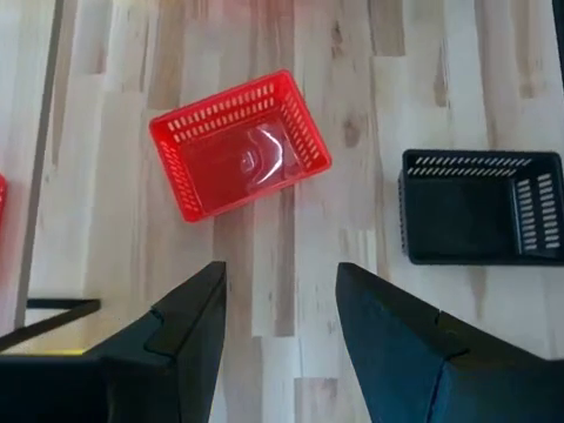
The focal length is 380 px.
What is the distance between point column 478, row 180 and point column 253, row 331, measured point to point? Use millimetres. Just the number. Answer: 302
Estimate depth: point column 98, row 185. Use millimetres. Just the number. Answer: 412
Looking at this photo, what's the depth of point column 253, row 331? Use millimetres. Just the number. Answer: 401
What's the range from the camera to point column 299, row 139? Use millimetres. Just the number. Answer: 421
